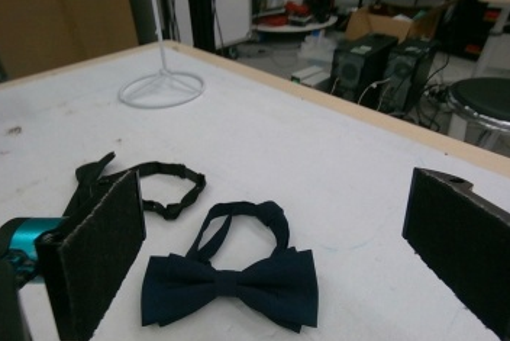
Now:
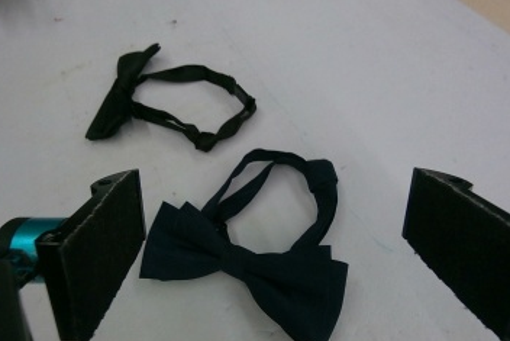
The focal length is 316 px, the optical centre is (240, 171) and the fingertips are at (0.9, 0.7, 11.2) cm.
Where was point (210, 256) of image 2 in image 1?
[205, 283]
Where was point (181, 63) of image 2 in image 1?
[134, 164]
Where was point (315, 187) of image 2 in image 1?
[268, 219]
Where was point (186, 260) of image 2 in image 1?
[182, 295]
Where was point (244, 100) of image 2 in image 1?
[195, 179]
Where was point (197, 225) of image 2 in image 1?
[186, 264]
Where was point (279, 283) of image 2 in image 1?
[267, 285]
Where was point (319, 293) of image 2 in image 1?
[298, 283]
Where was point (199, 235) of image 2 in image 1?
[190, 270]
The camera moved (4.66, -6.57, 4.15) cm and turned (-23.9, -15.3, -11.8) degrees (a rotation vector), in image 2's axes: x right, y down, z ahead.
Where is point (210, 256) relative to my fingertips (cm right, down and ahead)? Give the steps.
Same point in image 1: (205, 283)
Lens distortion: small
With the camera's turn undone = (205, 283) rotated by (23.9, 15.3, 11.8) degrees = (282, 147)
Parallax in y = 147 - 256 = -109 px
Pixels from centre = 147 - 171 = -24 px
Depth = (focal length × move down - pixels from centre × move ahead) / parallax = (316 × (-6.57) - (-24) × 4.15) / (-109) = (-2076.12 - (-99.6)) / (-109) = -1976.52 / (-109) = 18.1 cm
Right of the camera = (x - centre x) × depth / focal length = (210 - 240) × 18.1 / 316 = -1.7 cm
Down from the camera = (y - centre y) × depth / focal length = (256 - 171) × 18.1 / 316 = 4.9 cm
From the fingertips = (right, down, depth) - fingertips = (-1.7, 4.9, 18.1) - (0.9, 0.7, 11.2) = (-2.6, 4.2, 6.9) cm
Would closing now pinch that exact spot? no
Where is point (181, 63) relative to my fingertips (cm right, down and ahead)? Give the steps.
Same point in image 1: (134, 164)
Lens distortion: small
With the camera's turn undone = (134, 164) rotated by (23.9, 15.3, 11.8) degrees = (234, 12)
Parallax in x = 234 - 181 = 53 px
Pixels from centre = 234 - 240 = -6 px
Depth = (focal length × move right - pixels from centre × move ahead) / parallax = (316 × 4.66 - (-6) × 4.15) / 53 = (1472.56 - (-24.9)) / 53 = 1497.46 / 53 = 28.3 cm
Right of the camera = (x - centre x) × depth / focal length = (181 - 240) × 28.3 / 316 = -5.3 cm
Down from the camera = (y - centre y) × depth / focal length = (63 - 171) × 28.3 / 316 = -9.7 cm
From the fingertips = (right, down, depth) - fingertips = (-5.3, -9.7, 28.3) - (0.9, 0.7, 11.2) = (-6.2, -10.4, 17.1) cm
Would closing now pinch that exact spot? no
